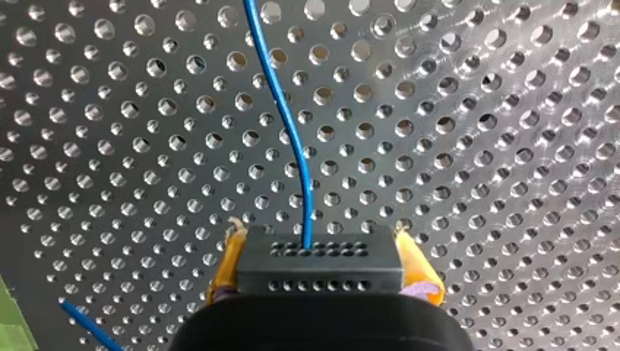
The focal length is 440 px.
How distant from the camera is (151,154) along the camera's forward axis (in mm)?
241

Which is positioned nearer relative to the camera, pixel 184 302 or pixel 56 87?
pixel 56 87

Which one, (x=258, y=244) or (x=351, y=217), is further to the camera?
(x=351, y=217)

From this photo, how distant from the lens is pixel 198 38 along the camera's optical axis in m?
0.209

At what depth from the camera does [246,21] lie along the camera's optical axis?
0.664 ft

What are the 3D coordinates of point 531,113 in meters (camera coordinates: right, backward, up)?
(0.110, -0.221, 0.037)

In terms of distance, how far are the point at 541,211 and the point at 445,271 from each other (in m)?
0.065

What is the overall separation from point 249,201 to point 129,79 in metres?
0.089

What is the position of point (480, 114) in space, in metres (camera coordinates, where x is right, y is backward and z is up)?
(0.084, -0.219, 0.036)

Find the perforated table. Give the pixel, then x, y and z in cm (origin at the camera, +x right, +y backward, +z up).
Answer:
(474, 110), at (8.0, -21.8, 3.8)

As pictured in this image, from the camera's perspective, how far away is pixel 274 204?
0.253 m

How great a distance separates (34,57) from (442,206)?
0.225m

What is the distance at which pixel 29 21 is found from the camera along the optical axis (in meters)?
0.209

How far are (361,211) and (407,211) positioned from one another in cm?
2.6

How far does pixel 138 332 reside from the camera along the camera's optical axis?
12.38 inches

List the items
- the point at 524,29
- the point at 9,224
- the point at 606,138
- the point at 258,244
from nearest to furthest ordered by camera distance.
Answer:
the point at 258,244 → the point at 524,29 → the point at 606,138 → the point at 9,224

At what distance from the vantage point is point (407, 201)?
248 mm

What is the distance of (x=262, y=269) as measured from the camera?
0.108 metres
